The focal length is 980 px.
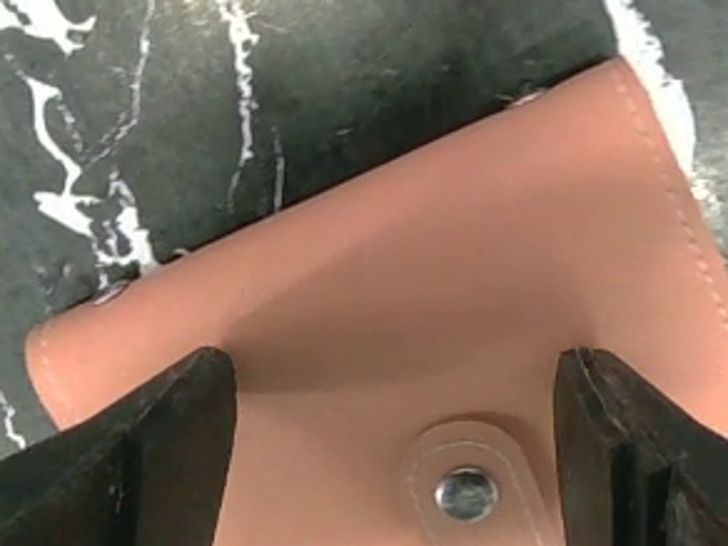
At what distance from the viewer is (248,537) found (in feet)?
0.55

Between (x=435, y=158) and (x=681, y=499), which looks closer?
(x=681, y=499)

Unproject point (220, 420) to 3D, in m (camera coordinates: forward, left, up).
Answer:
(0.140, 0.020, -0.020)

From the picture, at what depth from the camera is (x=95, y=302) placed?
0.527ft

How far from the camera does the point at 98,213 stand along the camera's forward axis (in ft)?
0.54

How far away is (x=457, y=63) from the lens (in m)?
0.15

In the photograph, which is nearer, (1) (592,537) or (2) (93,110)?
(1) (592,537)

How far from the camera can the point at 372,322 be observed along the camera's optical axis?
0.487 ft

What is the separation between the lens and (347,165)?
0.524 ft

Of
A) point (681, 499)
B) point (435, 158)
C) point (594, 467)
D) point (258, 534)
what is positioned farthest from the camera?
point (258, 534)

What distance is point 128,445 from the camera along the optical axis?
0.335 feet

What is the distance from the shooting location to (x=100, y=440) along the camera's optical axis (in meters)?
0.10

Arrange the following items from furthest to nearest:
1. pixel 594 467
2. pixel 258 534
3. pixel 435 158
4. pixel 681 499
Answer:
pixel 258 534
pixel 435 158
pixel 594 467
pixel 681 499

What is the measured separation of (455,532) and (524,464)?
1.6 centimetres

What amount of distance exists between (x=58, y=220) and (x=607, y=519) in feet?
0.34

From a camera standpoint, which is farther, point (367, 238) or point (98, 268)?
point (98, 268)

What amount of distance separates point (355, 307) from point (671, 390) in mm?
50

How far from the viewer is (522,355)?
0.15m

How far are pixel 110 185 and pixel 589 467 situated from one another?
9.1 cm

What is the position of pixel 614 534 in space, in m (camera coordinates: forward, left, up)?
(0.103, -0.027, -0.028)

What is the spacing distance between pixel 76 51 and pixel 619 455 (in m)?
0.11

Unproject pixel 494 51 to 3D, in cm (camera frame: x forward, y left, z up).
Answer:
(15.2, -2.1, 3.5)

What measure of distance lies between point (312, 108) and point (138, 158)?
3.0cm
